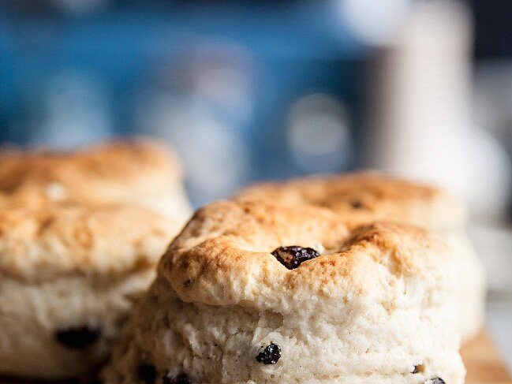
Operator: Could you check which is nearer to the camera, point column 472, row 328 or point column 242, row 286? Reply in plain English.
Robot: It's point column 242, row 286.
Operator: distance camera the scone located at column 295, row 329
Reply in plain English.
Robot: The scone located at column 295, row 329 sits about 29.2 centimetres away.
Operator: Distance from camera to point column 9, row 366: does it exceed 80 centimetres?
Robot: no
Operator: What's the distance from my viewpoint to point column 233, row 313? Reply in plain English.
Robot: I'd say 29.7 centimetres.
